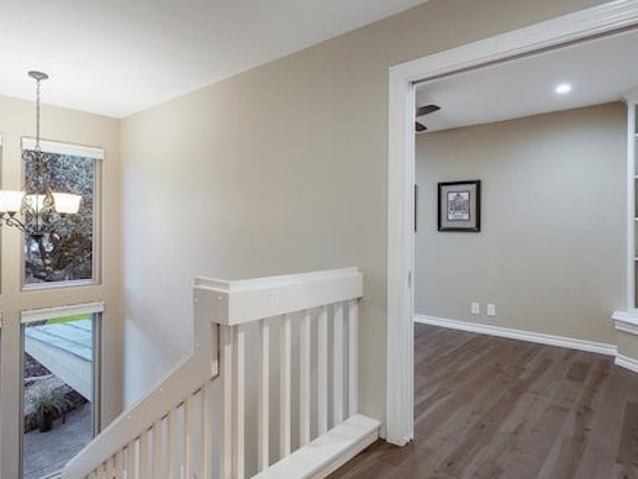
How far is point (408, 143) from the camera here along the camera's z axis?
2.13 m

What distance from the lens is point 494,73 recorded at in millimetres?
3184

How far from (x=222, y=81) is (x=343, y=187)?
1562mm

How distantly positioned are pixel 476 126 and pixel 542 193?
1.07 m

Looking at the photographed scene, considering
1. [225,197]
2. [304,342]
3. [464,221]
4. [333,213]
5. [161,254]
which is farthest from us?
[464,221]

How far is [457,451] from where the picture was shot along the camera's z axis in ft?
6.92

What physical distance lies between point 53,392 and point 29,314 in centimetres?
92

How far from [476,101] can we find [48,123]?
4.24 meters

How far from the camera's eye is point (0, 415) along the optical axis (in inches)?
136

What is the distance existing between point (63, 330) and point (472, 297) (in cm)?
464

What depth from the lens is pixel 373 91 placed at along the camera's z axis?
7.36ft

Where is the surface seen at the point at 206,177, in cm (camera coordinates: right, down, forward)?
(-99, -55, 332)

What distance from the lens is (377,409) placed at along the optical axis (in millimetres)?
2200

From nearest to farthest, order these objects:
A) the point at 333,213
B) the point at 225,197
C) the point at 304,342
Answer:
1. the point at 304,342
2. the point at 333,213
3. the point at 225,197

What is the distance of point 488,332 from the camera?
184 inches

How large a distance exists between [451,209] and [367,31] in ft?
10.2

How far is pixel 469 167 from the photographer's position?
4.81 meters

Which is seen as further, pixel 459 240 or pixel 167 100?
pixel 459 240

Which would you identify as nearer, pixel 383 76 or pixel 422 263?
pixel 383 76

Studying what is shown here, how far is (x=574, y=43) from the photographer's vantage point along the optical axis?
1.71 meters

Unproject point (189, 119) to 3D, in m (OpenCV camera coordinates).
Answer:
(-1.19, -1.10, 3.45)

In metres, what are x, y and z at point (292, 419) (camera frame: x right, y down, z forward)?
(-0.19, 1.20, 2.62)

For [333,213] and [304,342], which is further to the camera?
[333,213]
